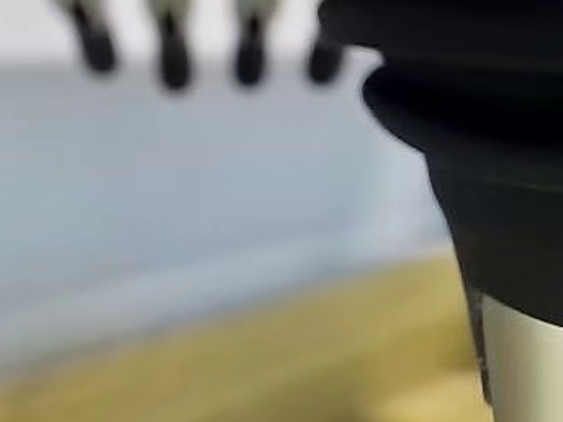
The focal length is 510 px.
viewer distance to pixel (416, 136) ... 8.1 centimeters
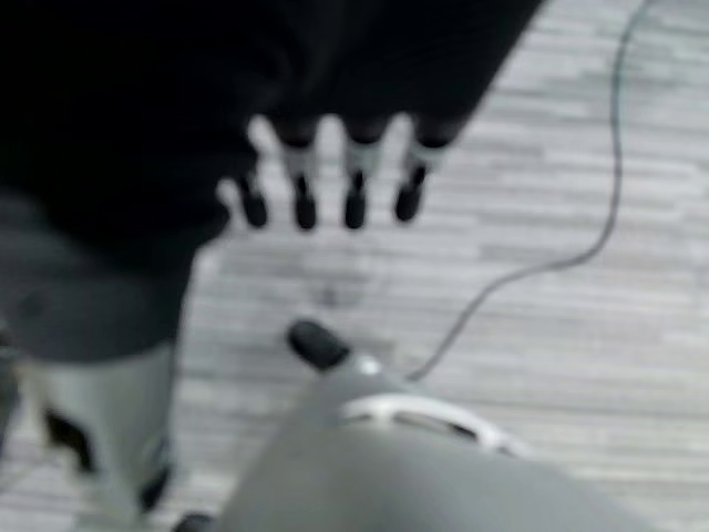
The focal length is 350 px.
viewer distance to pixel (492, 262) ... 62.0 centimeters
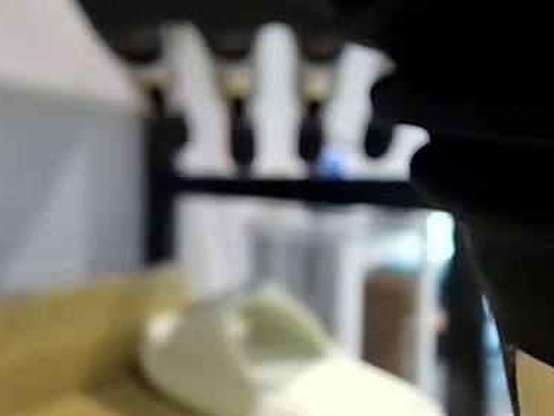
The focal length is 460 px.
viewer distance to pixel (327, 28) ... 9.7 centimeters
